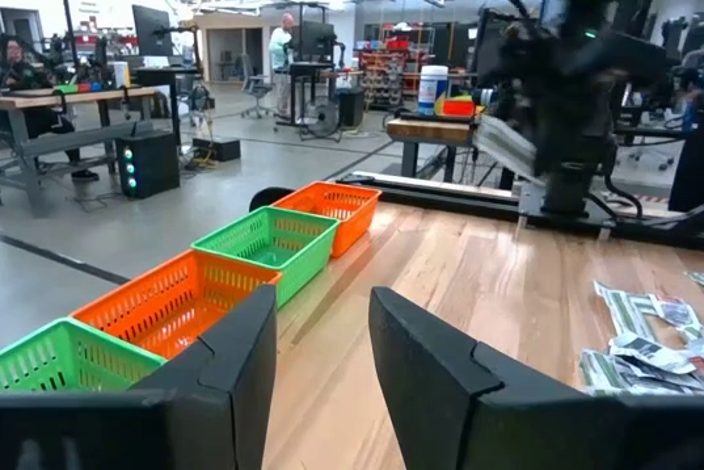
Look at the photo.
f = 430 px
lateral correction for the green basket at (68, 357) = Left
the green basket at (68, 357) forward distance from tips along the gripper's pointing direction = 17.5 centimeters
